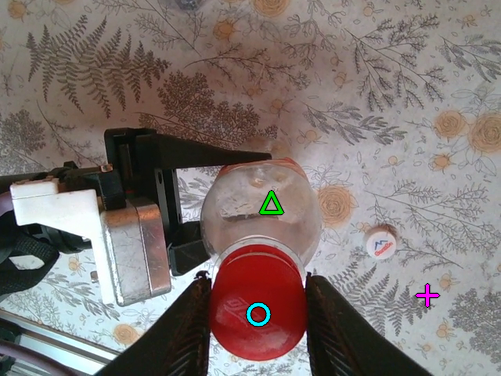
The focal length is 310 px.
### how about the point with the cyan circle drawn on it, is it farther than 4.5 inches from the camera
No.

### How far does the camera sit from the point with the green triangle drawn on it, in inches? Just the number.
5.8

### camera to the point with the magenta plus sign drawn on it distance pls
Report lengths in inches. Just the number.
13.2

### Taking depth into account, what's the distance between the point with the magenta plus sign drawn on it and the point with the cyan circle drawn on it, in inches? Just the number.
12.9

